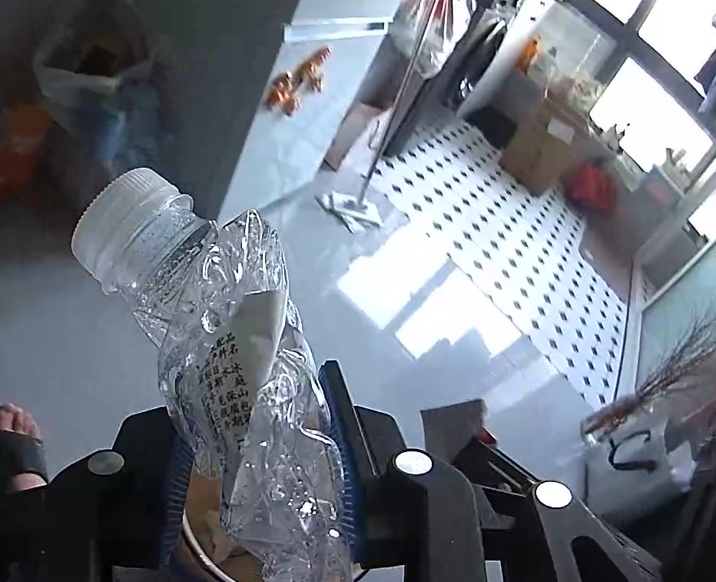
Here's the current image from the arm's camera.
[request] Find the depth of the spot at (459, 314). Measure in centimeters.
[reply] 143.2 cm
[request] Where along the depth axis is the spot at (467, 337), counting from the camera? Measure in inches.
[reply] 54.5 in
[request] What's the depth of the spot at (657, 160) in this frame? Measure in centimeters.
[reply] 234.7 cm
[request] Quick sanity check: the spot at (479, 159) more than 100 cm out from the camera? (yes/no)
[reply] Yes
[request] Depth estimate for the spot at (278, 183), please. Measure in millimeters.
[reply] 1221 mm
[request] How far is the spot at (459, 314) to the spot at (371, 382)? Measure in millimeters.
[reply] 441 mm
